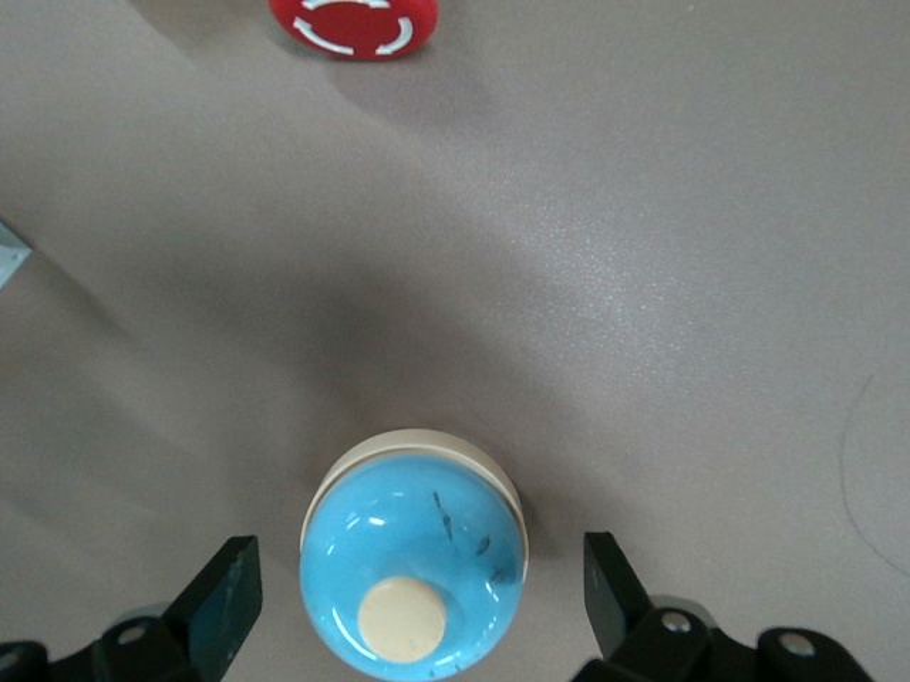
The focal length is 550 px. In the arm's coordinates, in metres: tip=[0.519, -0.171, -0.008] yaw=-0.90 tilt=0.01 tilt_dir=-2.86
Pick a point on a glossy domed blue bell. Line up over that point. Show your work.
Glossy domed blue bell: pixel (414, 561)
Spot straight below the gripper: (421, 543)
Gap right in the image ≈ 0.000 m
Gap up in the image ≈ 0.014 m (as if seen from straight overhead; perspective puts the point's pixel below the landing spot)
Image right, in the arm's axes = (cos(yaw), sin(yaw)) = (cos(-0.90), sin(-0.90)) = (0.622, -0.783)
Image up, in the arm's axes = (-sin(yaw), cos(yaw)) = (0.783, 0.622)
Move = gap right × image right + gap up × image up = 0.000 × (0.622, -0.783) + 0.014 × (0.783, 0.622) = (0.011, 0.009) m
Target = tip + move = (0.519, -0.171) + (0.011, 0.009) = (0.530, -0.162) m
Distance to move = √(0.011² + 0.009²) = 0.014 m
Lined up before moving (within 0.02 m)? 0.014 < 0.02, so yes
